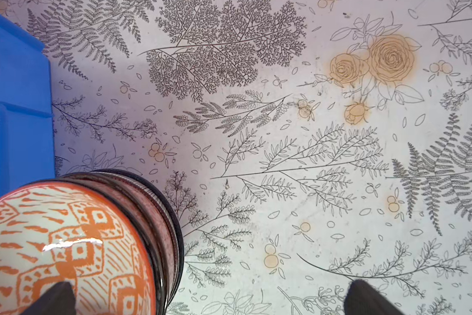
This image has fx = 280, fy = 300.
Which side of the frame should the arm head for if it wants to touch the orange-patterned bowl at <54, 233>: left or right?
A) left
B) right
Answer: A)
Which vertical edge of the picture, left or right, is furthest from the orange-patterned bowl at <54, 233>?
A) right
B) left
Answer: A)
